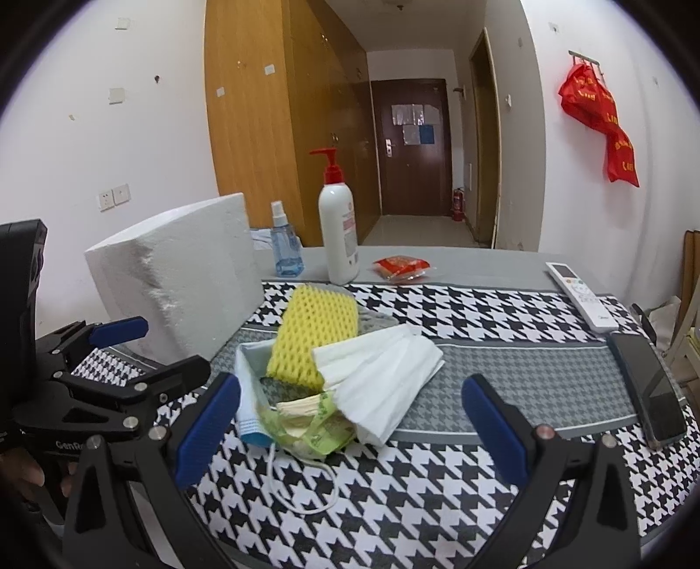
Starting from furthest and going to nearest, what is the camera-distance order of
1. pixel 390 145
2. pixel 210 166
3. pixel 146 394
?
pixel 390 145, pixel 210 166, pixel 146 394

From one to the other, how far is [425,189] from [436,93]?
1.460 metres

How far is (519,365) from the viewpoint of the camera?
221mm

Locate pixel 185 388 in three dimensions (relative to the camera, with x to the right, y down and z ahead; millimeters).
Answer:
(-88, 48, 117)

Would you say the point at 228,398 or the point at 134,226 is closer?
the point at 228,398

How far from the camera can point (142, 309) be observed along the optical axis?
21.7 cm

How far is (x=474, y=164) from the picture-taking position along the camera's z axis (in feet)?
8.130

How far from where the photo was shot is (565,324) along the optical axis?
25.7 cm

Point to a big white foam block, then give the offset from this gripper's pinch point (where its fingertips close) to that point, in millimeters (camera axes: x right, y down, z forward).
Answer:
(175, 280), offset (-170, -53, 91)

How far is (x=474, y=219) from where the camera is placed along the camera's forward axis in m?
2.729

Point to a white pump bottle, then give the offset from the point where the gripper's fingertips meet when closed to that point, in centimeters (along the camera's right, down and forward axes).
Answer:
(338, 232), offset (-1.7, -12.6, 23.2)

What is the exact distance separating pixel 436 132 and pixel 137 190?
349.3 centimetres

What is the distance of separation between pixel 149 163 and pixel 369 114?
115.78 inches

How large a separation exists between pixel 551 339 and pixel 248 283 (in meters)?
0.386

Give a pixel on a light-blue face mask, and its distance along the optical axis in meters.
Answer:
(250, 394), 0.180 meters

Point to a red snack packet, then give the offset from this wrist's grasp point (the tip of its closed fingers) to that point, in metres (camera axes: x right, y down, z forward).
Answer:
(400, 267), offset (0.072, -0.080, 0.253)

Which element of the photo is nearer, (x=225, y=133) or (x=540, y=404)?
(x=540, y=404)

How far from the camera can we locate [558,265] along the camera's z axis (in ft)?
1.169

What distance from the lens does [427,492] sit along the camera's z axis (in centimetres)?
13.8

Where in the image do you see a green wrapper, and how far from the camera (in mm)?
(324,429), 168 mm

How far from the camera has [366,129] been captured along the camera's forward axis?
110.44 inches

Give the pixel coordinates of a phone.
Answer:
[652, 385]

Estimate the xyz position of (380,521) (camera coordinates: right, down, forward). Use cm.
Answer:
(1.9, 14.0, 12.4)
